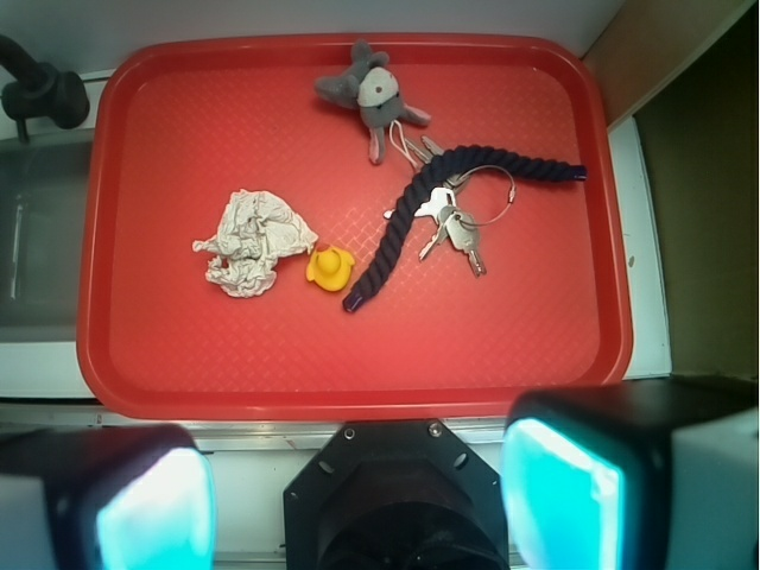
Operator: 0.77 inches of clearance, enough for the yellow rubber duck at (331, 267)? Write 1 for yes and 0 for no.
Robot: 0
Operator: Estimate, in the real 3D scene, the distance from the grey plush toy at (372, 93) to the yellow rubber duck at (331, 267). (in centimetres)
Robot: Estimated: 12.9 centimetres.
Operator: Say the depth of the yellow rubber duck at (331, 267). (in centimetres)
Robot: Maybe 27.8 centimetres.
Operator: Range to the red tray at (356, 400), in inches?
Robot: It's 10.8 inches away.
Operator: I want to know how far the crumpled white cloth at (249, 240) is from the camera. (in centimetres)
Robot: 27.6 centimetres or so.
